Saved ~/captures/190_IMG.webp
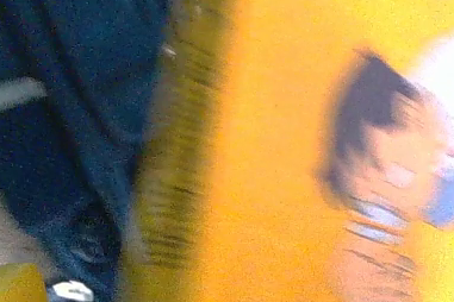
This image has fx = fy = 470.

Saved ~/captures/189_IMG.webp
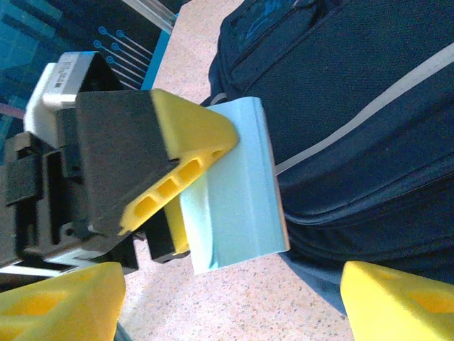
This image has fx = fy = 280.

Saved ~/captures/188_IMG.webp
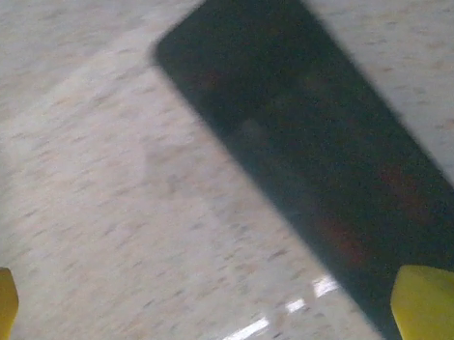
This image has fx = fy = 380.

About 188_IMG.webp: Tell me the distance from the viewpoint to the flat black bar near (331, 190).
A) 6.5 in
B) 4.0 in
A
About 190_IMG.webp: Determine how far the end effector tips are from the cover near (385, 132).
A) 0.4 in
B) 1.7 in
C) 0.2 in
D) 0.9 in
B
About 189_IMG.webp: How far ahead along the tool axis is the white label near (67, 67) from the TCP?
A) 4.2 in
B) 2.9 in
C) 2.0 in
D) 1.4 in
A
